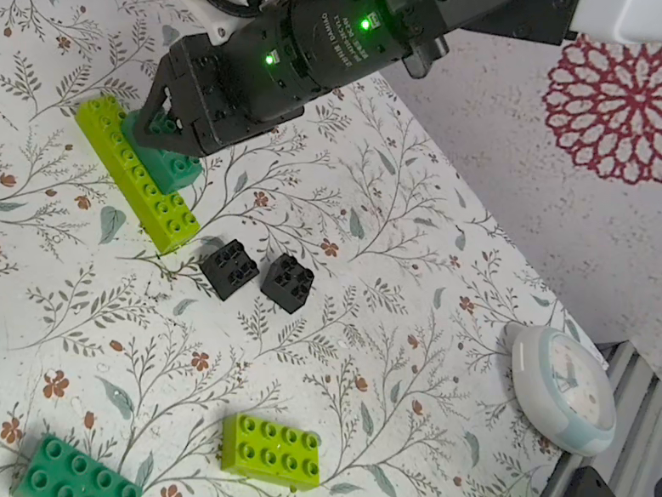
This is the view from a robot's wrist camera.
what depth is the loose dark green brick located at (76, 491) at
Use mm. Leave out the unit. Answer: 288
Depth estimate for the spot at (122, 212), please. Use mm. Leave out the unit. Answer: 408
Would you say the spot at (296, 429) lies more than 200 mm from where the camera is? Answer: yes
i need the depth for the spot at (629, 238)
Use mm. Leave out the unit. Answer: 721
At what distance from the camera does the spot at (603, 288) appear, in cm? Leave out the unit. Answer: 75.5
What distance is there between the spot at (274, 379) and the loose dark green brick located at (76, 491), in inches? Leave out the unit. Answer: 6.7
